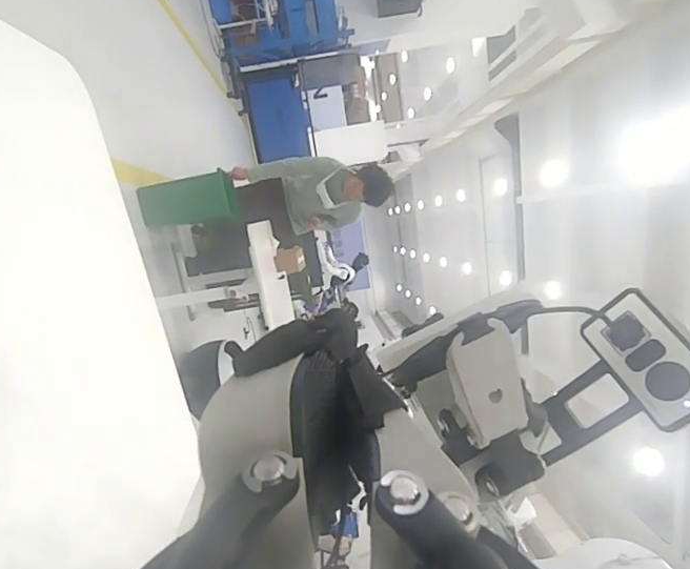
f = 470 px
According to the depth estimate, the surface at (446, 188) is 24.9 feet from the camera.
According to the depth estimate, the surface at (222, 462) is 0.4 feet from the camera.
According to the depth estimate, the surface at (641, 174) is 16.8 feet from the camera.
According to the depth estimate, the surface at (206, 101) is 16.5 feet from the camera.
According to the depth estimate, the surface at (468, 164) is 24.8 feet from the camera.
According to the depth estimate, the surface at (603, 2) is 17.6 feet from the camera.
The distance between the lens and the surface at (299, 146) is 23.3 feet.
